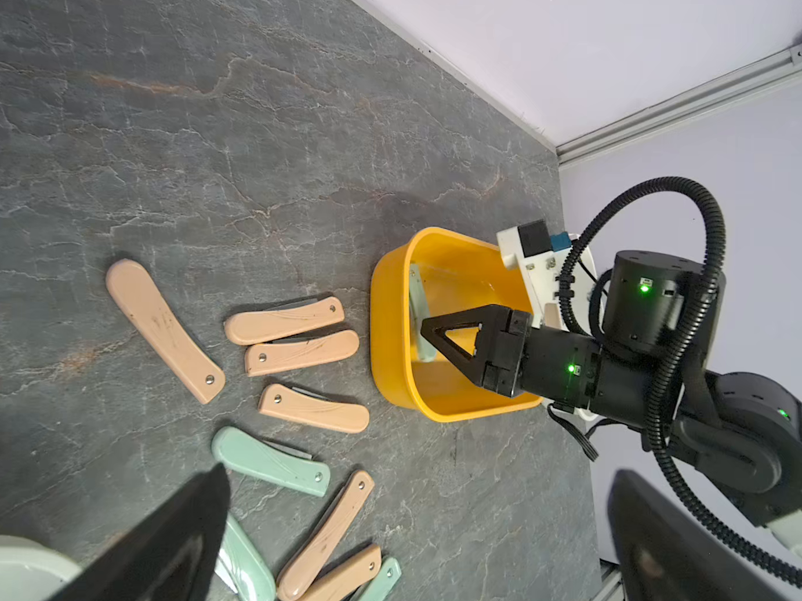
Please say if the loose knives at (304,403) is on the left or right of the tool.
left
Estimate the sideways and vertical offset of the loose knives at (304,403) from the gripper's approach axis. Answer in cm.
8.0cm left, then 13.6cm down
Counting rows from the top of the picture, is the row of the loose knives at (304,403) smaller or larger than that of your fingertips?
smaller
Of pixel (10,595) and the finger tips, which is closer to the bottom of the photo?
pixel (10,595)
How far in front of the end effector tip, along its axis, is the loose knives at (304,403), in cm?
17.0cm
